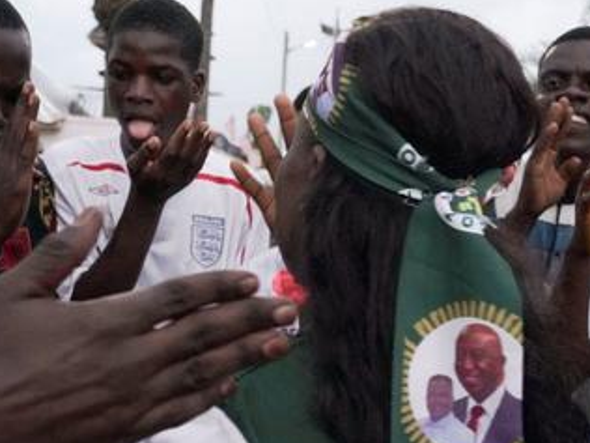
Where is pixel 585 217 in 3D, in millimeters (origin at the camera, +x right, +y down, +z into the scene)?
(705, -8, 2384)

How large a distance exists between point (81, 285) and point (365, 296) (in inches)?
59.9

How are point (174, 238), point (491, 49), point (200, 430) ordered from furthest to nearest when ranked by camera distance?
point (174, 238) → point (491, 49) → point (200, 430)

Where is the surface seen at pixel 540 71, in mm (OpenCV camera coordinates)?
(1006, -610, 4047)

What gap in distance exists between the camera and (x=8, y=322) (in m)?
0.88

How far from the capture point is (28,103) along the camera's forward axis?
234cm

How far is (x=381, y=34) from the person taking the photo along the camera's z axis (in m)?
1.38

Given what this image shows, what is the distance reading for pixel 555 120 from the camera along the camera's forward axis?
2368 millimetres

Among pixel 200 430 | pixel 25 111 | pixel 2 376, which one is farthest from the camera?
pixel 25 111

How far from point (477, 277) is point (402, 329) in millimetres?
121

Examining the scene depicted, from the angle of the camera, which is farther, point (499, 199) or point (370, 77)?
point (499, 199)

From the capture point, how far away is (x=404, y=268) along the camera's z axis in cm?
125

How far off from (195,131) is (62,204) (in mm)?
699

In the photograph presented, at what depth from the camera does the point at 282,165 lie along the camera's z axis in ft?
4.92

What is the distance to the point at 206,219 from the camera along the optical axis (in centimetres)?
314

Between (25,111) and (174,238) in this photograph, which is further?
(174,238)

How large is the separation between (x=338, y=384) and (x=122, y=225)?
144cm

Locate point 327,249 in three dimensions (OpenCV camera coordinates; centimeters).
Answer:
(4, 4, 134)

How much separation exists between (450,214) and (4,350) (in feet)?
2.04

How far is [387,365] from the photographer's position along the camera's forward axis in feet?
4.16

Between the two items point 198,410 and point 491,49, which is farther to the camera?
point 491,49

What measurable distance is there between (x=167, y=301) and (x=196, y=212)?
225 centimetres

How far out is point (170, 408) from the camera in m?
0.90
